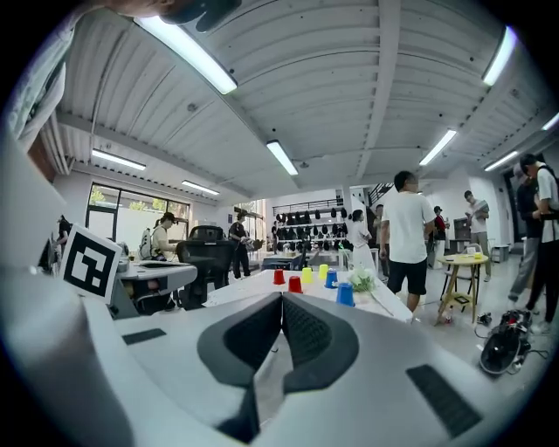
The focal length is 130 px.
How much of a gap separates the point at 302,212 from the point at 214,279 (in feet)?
9.795

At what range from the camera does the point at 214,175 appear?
3.354 meters

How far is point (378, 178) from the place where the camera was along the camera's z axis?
11.137 ft

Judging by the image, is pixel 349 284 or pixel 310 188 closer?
pixel 349 284

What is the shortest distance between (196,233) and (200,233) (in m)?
0.030

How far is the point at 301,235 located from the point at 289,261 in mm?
1305

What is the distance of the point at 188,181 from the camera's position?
2.819m

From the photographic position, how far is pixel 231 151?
244.9 centimetres

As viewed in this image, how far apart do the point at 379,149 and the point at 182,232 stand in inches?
256.82

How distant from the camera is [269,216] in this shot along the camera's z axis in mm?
5766

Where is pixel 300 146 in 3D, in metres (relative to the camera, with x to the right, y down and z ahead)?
(0.360, -1.672, 2.431)

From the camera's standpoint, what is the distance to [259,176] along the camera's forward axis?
365.6cm

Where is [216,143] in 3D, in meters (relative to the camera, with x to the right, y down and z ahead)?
(-1.280, -1.634, 2.141)

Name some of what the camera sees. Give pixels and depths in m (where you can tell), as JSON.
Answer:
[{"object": "white shirt", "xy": [407, 231]}, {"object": "red cups", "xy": [295, 284], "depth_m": 0.546}]

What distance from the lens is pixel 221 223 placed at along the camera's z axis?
5.393 m

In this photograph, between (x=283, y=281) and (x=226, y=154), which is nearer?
(x=283, y=281)

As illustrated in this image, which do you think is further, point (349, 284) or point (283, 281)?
point (283, 281)

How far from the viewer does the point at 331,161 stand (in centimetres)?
295.5
